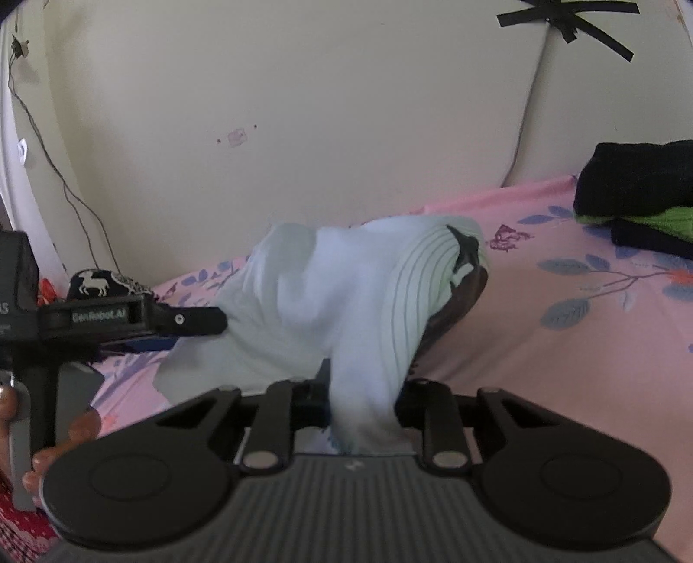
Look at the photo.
The spot at pixel (419, 125) lies at roughly 38.1 cm from the camera.
From the lens, the spot at pixel (165, 121) is about 45.6 cm away.
The camera's distance to the spot at pixel (397, 368) comes out to 9.0 cm.
The spot at pixel (322, 188) is at a depth of 46.4 cm.
The z-distance from the camera to the spot at pixel (539, 381) is 14.6 cm.
By my estimate, the spot at pixel (252, 157) is 46.2 cm from the camera.
